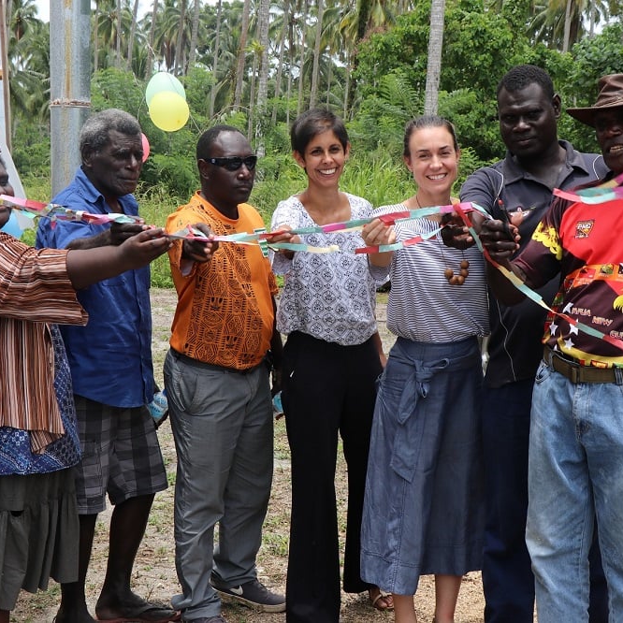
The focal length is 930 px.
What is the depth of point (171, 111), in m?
4.41
